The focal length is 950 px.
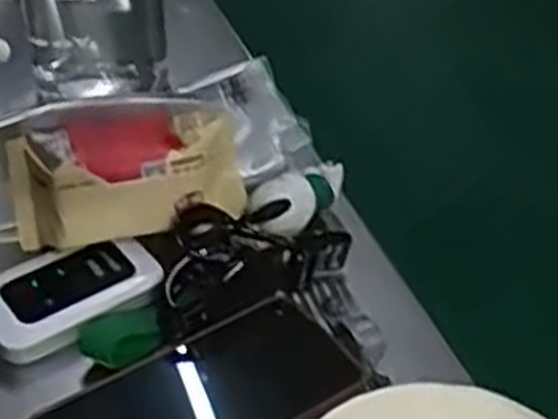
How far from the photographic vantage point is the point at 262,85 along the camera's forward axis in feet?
2.025

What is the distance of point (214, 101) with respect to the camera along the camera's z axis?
595 millimetres

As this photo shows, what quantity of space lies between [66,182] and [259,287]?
0.121 metres

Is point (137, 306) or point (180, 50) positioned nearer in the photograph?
point (137, 306)

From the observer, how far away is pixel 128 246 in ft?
1.777

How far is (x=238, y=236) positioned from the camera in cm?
54.0

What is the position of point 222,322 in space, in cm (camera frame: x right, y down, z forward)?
(-3.1, 6.1, 51.2)

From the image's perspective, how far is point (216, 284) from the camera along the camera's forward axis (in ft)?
1.711

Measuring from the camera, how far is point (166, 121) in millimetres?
552

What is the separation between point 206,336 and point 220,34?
458 millimetres

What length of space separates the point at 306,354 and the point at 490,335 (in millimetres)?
736

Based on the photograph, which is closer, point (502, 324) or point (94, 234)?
point (94, 234)

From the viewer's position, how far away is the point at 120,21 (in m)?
0.669

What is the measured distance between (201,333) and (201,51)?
0.448 meters

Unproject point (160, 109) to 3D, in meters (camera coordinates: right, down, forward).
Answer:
(-0.072, -0.061, 0.575)

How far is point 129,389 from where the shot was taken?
1.547 feet

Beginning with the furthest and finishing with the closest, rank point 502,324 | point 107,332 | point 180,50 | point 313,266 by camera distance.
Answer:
point 502,324 > point 180,50 > point 313,266 > point 107,332

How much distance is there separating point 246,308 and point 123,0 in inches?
9.96

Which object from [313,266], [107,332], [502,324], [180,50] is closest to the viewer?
[107,332]

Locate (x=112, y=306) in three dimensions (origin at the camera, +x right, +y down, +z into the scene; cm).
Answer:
(-9.0, 5.3, 51.3)

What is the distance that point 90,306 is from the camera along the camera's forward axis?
505mm

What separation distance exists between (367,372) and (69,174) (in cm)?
19.1

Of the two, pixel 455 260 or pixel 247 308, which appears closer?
pixel 247 308
